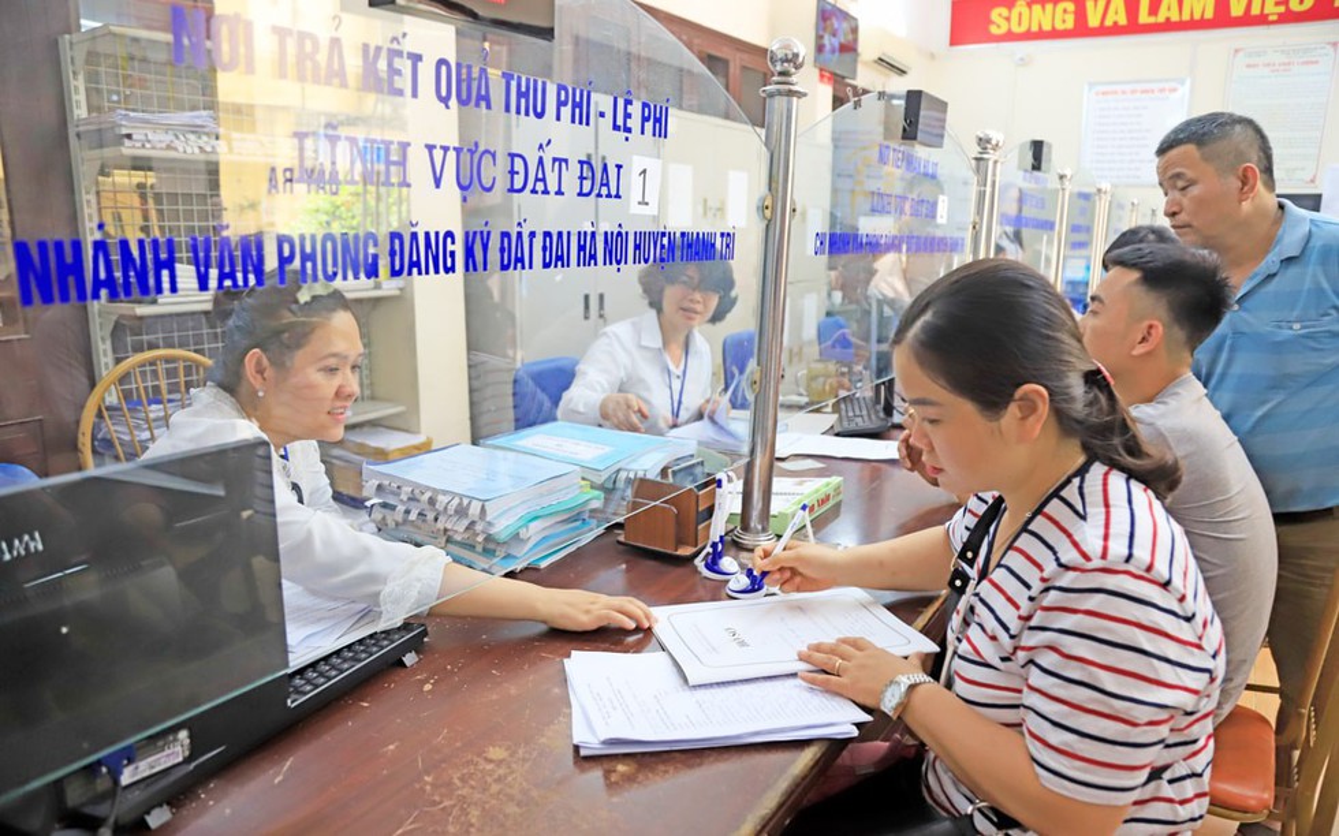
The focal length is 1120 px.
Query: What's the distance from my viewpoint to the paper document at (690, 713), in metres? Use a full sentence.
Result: Measured from the camera, the paper document at (690, 713) is 1.216m away.
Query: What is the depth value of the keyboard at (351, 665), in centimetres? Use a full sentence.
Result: Along the camera's viewing axis, the keyboard at (351, 665) is 124.8cm out.
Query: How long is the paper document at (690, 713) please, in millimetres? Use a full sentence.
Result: The estimate for the length of the paper document at (690, 713) is 328mm.
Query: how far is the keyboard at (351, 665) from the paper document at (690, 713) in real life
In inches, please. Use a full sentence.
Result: The Euclidean distance from the paper document at (690, 713) to the keyboard at (351, 665) measures 15.0in.
